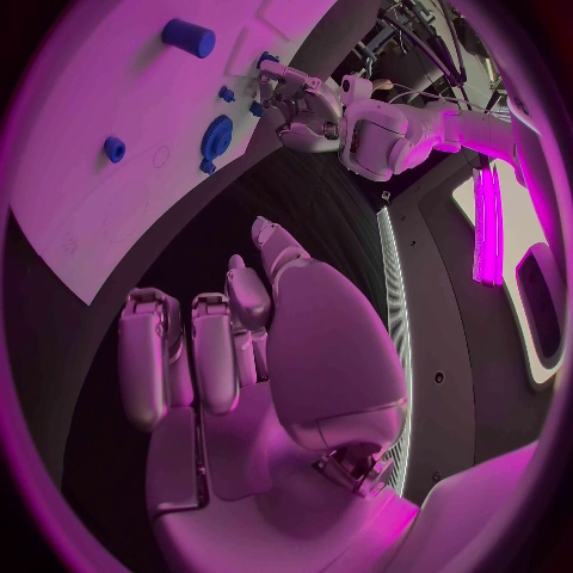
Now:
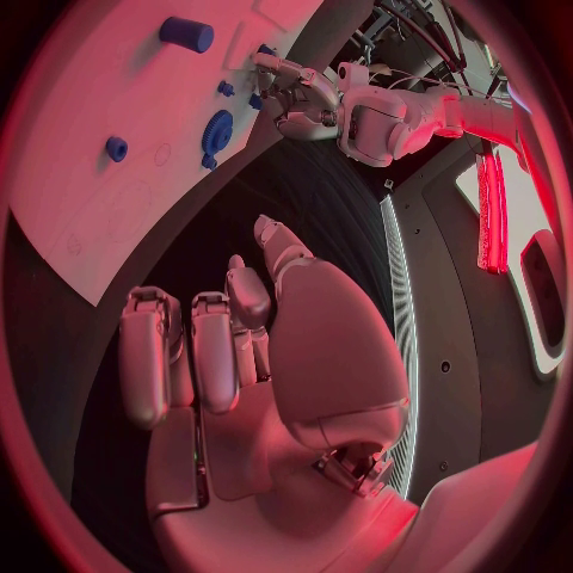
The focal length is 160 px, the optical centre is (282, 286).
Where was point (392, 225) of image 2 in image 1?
[388, 236]
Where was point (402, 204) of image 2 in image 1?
[399, 216]
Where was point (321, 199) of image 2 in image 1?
[318, 208]
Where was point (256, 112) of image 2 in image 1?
[256, 120]
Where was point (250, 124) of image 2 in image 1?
[249, 131]
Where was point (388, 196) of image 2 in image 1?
[385, 207]
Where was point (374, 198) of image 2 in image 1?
[371, 209]
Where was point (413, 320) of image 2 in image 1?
[407, 329]
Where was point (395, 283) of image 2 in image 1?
[390, 294]
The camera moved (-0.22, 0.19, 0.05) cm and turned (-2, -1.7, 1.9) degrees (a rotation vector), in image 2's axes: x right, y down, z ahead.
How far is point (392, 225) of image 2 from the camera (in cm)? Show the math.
Same point in image 1: (388, 236)
Lens distortion: too large to triangulate
Estimated depth ≈ 214.9 cm
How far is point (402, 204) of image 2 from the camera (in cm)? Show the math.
Same point in image 1: (399, 216)
Lens distortion: too large to triangulate
Estimated depth ≈ 210.3 cm
